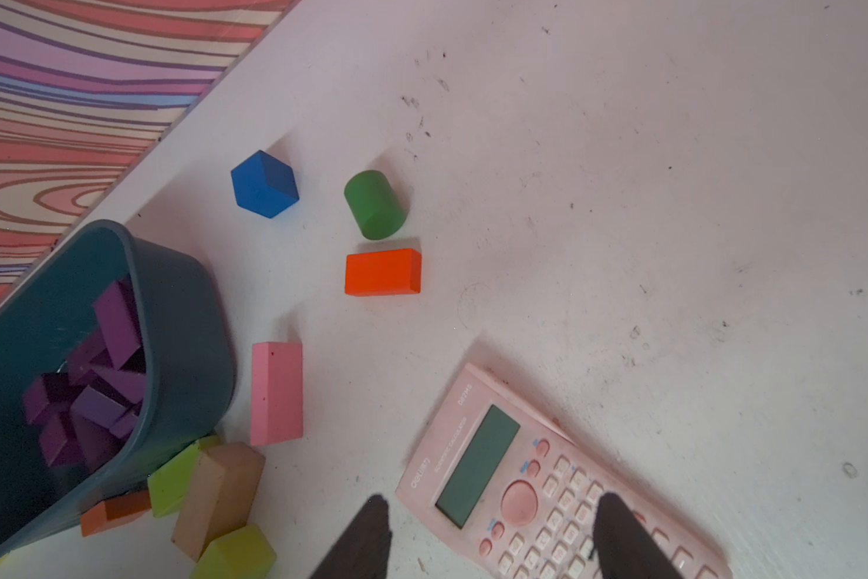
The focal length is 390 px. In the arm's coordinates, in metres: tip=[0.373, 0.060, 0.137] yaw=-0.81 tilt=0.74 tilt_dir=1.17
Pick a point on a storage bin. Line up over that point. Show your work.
Storage bin: pixel (185, 338)
Going straight down, the gripper lands at: (570, 446)
Error right in the picture ≈ -0.255 m
Error up in the picture ≈ 0.055 m
Picture right, in the arm's axes = (cos(yaw), sin(yaw)) = (cos(-0.81), sin(-0.81)) = (0.689, -0.724)
Picture up, in the arm's axes = (-sin(yaw), cos(yaw)) = (0.724, 0.689)
Move = error right · picture right + error up · picture up = -0.255 · (0.689, -0.724) + 0.055 · (0.724, 0.689) = (-0.136, 0.223) m
Goal = tip + move = (0.373, 0.060) + (-0.136, 0.223) = (0.237, 0.283) m
Distance to move = √((-0.136)² + 0.223²) = 0.261 m
Lined up to begin with (within 0.02 m)? 0.261 ≥ 0.02, so no
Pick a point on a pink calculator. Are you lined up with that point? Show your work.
Pink calculator: pixel (560, 491)
Going straight down, the gripper lands at: (570, 446)
Error right in the picture ≈ -0.005 m
Error up in the picture ≈ -0.020 m
Picture right, in the arm's axes = (cos(yaw), sin(yaw)) = (cos(-0.81), sin(-0.81)) = (0.689, -0.724)
Picture up, in the arm's axes = (-sin(yaw), cos(yaw)) = (0.724, 0.689)
Move = error right · picture right + error up · picture up = -0.005 · (0.689, -0.724) + (-0.020) · (0.724, 0.689) = (-0.018, -0.010) m
Goal = tip + move = (0.373, 0.060) + (-0.018, -0.010) = (0.355, 0.050) m
Distance to move = √((-0.018)² + (-0.010)²) = 0.021 m
Lined up (within 0.02 m)? 0.021 ≥ 0.02, so no
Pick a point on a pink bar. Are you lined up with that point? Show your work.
Pink bar: pixel (276, 391)
Going straight down, the gripper lands at: (570, 446)
Error right in the picture ≈ -0.189 m
Error up in the picture ≈ 0.024 m
Picture right, in the arm's axes = (cos(yaw), sin(yaw)) = (cos(-0.81), sin(-0.81)) = (0.689, -0.724)
Picture up, in the arm's axes = (-sin(yaw), cos(yaw)) = (0.724, 0.689)
Move = error right · picture right + error up · picture up = -0.189 · (0.689, -0.724) + 0.024 · (0.724, 0.689) = (-0.113, 0.153) m
Goal = tip + move = (0.373, 0.060) + (-0.113, 0.153) = (0.260, 0.213) m
Distance to move = √((-0.113)² + 0.153²) = 0.190 m
Lined up (within 0.02 m)? 0.190 ≥ 0.02, so no
